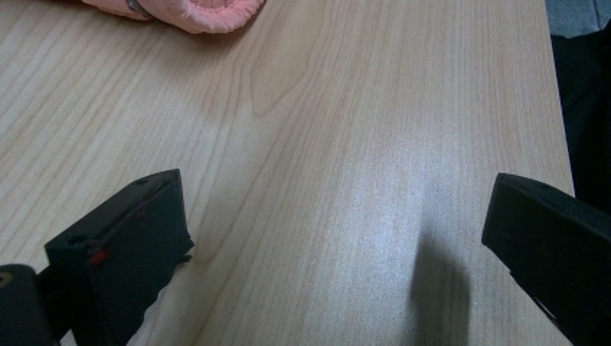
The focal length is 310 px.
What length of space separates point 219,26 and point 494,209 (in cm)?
11.9

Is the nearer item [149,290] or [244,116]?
[149,290]

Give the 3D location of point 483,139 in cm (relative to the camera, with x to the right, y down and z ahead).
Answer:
(7.3, -1.4, 12.6)

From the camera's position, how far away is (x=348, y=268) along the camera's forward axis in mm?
98

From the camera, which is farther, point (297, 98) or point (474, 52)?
point (474, 52)

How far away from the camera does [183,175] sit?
0.109m

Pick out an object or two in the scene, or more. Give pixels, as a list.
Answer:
- pink cuff (195, 12)

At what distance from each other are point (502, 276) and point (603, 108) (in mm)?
128

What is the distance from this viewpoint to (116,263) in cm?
6.0

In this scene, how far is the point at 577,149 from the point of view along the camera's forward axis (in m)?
0.149

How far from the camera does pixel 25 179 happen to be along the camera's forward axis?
104mm

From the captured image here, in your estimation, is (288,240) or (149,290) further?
(288,240)

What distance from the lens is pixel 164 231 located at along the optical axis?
76 millimetres

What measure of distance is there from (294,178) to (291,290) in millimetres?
38

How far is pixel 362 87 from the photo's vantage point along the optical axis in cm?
13.4

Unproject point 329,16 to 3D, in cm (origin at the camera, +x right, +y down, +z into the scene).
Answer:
(1.2, -7.7, 15.3)

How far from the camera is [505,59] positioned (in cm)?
14.9

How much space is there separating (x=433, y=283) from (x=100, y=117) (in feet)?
0.432
